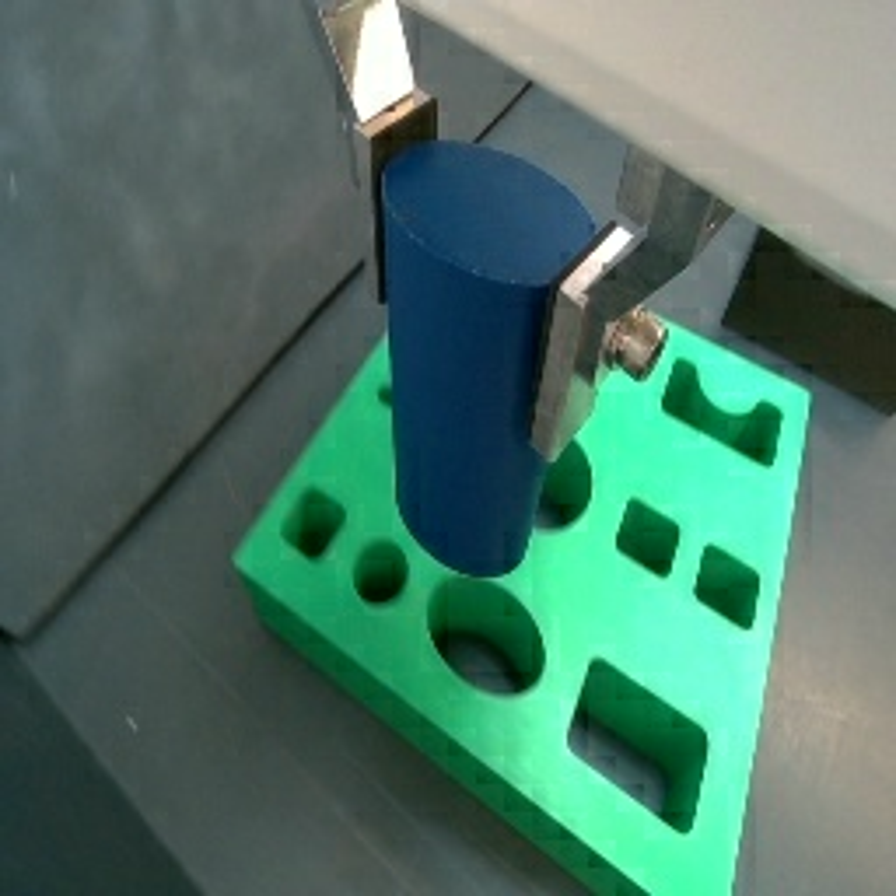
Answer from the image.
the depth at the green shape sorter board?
25.8 cm
